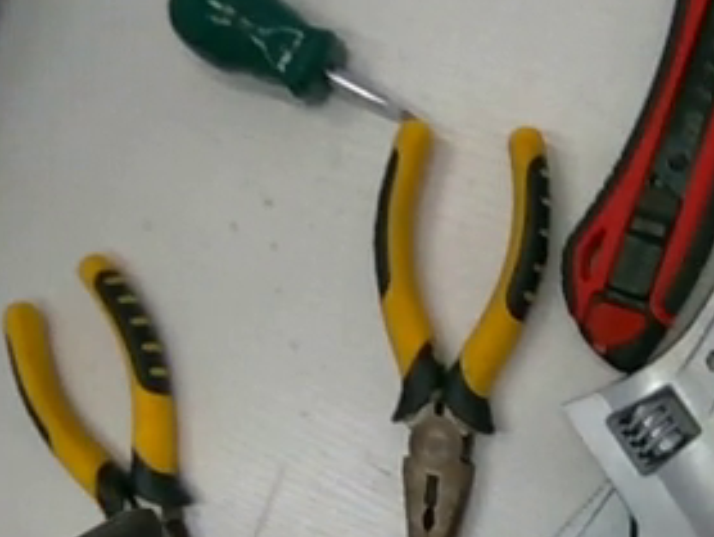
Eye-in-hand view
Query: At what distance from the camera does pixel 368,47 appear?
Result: 0.356 m
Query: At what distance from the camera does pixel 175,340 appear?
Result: 0.371 m
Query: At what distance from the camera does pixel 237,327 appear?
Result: 0.361 m
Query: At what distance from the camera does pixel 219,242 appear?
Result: 0.370 m
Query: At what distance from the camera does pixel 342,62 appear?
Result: 0.354 m
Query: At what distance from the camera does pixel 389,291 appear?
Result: 0.324 m
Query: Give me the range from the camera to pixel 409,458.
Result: 0.317 m
